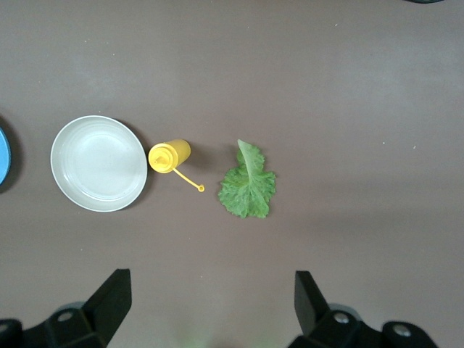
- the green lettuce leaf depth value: 0.576 meters
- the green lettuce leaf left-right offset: right: 0.043 meters
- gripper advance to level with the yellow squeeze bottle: 0.275 meters
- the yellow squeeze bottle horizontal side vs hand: left
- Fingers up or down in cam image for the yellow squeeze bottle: up
